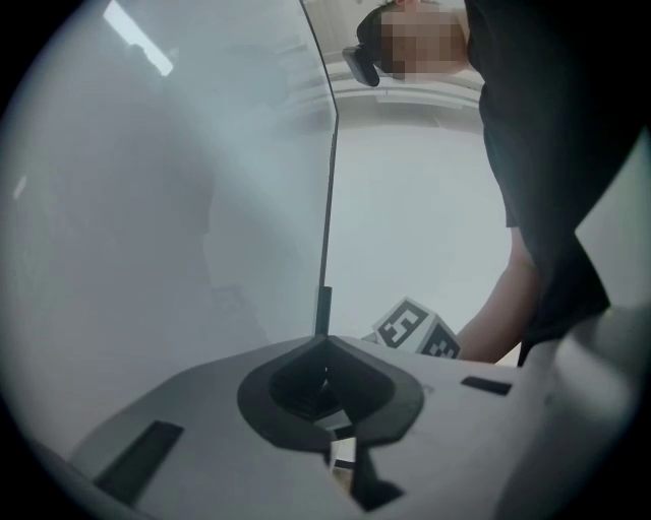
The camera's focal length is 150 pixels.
<question>How far is the point at column 335, row 389 from where the picture was taken? In meters, please. Answer in JSON.</question>
<answer>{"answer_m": 0.087}</answer>
<question>Which is the more distant of the point at column 319, row 241 and the point at column 442, row 207? Answer in JSON.</question>
<answer>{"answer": "point at column 442, row 207"}</answer>
<question>Quick check: how far is the point at column 327, row 304 from the point at column 335, row 389? In meters, please. Answer in JSON.</question>
<answer>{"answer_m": 0.205}</answer>
<question>Tell me the distance between the point at column 318, row 250 and the point at column 351, row 289. In meters, please. Answer in JSON.</question>
<answer>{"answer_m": 0.629}</answer>
